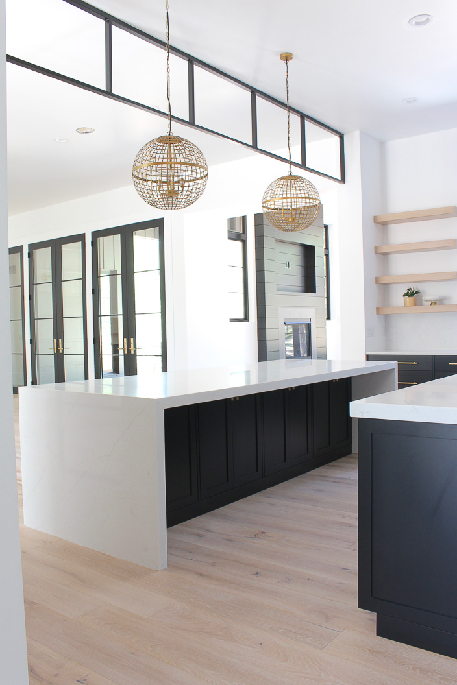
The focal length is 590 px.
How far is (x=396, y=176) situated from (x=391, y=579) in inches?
202

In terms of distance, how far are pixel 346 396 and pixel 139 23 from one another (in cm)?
316

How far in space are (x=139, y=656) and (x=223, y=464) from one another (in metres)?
1.70

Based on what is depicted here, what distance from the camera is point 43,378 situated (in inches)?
360

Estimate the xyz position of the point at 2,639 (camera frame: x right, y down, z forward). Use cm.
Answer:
(-59, 78, 153)

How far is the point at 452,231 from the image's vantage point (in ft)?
19.4

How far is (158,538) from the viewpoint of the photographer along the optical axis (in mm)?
2628

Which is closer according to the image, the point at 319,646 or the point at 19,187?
the point at 319,646

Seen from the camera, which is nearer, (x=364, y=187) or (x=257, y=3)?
(x=257, y=3)

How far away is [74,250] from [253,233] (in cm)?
258

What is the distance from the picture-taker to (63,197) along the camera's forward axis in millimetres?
8191

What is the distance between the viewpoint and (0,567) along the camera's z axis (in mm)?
1531

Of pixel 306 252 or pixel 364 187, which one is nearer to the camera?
pixel 364 187

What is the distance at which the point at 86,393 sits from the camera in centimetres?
292

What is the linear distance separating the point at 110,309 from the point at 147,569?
5745 millimetres

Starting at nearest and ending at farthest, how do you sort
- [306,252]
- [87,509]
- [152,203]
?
[87,509] → [152,203] → [306,252]

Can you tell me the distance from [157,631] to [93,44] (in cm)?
359

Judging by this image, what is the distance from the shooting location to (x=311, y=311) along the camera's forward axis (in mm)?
8747

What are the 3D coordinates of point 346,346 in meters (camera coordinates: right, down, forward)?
(1.22, 0.04, 6.04)

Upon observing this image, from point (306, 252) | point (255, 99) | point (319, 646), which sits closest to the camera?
point (319, 646)

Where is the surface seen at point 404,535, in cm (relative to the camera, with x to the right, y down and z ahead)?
(58, 64, 195)

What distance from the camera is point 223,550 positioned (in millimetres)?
2867

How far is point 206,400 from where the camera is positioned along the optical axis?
9.35ft
